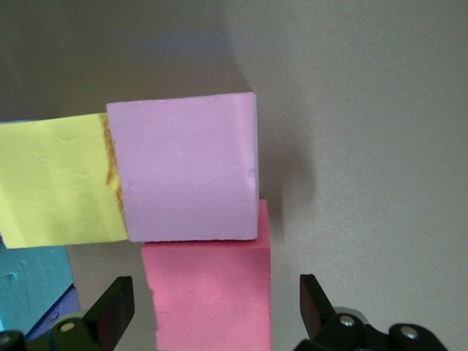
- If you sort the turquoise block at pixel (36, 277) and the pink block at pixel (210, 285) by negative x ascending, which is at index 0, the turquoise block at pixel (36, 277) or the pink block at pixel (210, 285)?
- the pink block
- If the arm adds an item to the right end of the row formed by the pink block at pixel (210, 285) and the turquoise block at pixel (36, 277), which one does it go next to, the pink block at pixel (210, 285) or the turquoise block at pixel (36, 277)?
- the pink block
